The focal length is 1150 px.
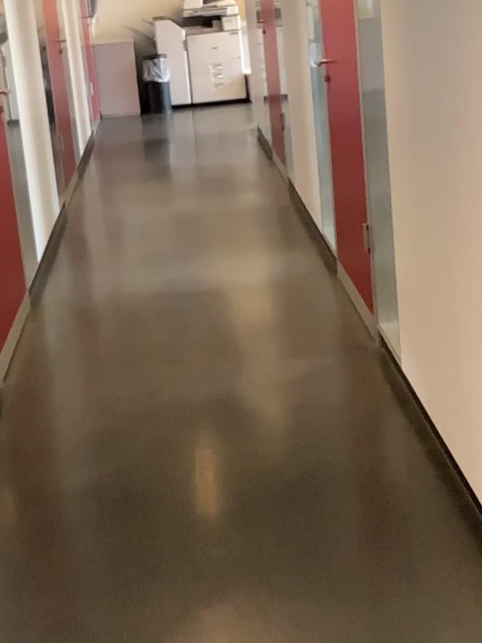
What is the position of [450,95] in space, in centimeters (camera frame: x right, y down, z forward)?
(56, -60, 303)

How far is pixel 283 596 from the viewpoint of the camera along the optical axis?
9.65ft

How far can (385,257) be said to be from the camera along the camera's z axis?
406cm

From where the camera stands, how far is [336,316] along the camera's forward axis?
5.00 m

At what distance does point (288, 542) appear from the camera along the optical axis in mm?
3188

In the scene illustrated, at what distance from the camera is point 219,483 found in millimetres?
3557

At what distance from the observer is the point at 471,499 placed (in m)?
3.26

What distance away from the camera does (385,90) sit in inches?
143

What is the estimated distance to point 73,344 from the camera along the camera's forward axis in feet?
16.2

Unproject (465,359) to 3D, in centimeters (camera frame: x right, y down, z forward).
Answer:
(61, 10, 316)

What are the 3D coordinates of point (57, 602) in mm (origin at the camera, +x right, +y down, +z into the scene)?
(-465, 704, 3003)

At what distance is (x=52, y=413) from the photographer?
4221mm
